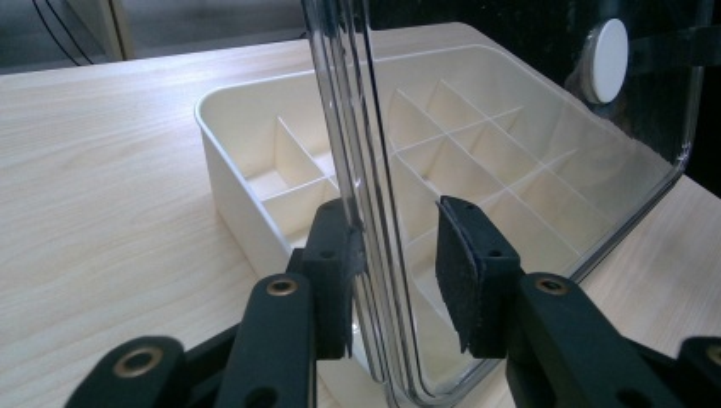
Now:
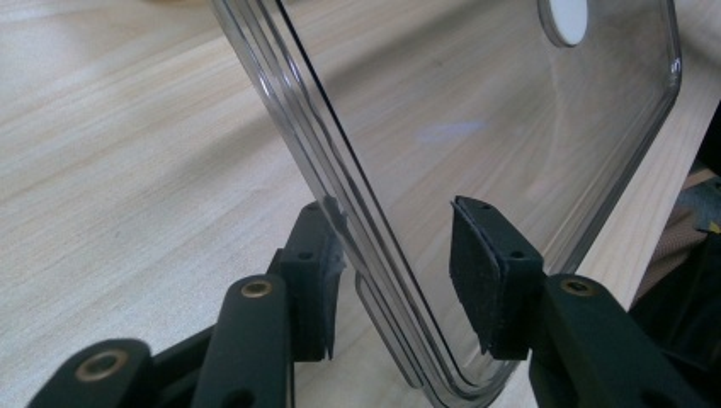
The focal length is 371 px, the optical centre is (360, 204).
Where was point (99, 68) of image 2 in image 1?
out of view
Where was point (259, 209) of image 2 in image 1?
out of view
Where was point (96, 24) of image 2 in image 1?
out of view
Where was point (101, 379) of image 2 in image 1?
on the gripper
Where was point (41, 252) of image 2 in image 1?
out of view
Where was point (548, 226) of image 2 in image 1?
out of view
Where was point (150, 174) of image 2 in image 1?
out of view
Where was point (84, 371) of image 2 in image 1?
on the gripper
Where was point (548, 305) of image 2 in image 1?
on the gripper
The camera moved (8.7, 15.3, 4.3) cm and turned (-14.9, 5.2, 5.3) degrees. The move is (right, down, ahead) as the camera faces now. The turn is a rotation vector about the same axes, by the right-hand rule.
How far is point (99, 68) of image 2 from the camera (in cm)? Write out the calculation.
Match in image 1: out of view, so can't triangulate
Depth by eye ~ 14.9 cm
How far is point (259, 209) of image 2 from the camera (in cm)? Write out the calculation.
Match in image 1: out of view, so can't triangulate
Depth by eye ~ 14.2 cm
